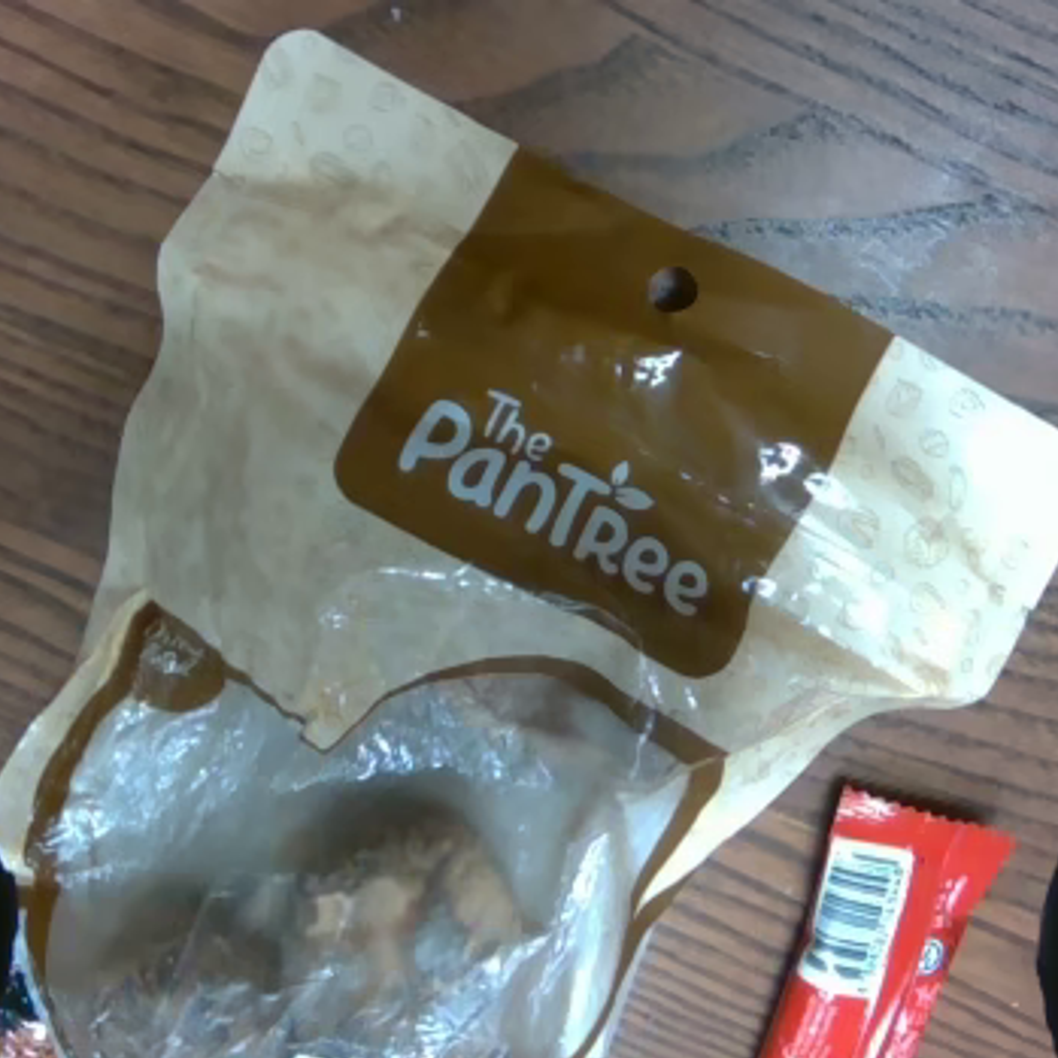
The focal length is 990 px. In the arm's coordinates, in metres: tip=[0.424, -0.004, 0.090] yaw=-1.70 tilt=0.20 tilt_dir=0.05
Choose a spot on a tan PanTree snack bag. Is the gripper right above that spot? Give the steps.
Tan PanTree snack bag: at (577, 519)
Where the gripper would land: (523, 651)
Gap right in the picture: about 0.008 m
Gap up in the picture: about 0.022 m
Picture right, in the arm's axes = (cos(yaw), sin(yaw)) = (cos(-1.70), sin(-1.70)) = (-0.129, -0.992)
Picture up, in the arm's axes = (-sin(yaw), cos(yaw)) = (0.992, -0.129)
Move = gap right * picture right + gap up * picture up = 0.008 * (-0.129, -0.992) + 0.022 * (0.992, -0.129) = (0.021, -0.011) m
New position = tip + move = (0.424, -0.004) + (0.021, -0.011) = (0.445, -0.015) m
Length of the move = sqrt(0.021^2 + (-0.011)^2) = 0.024 m
Lined up (within 0.02 m)? 0.024 >= 0.02, so no
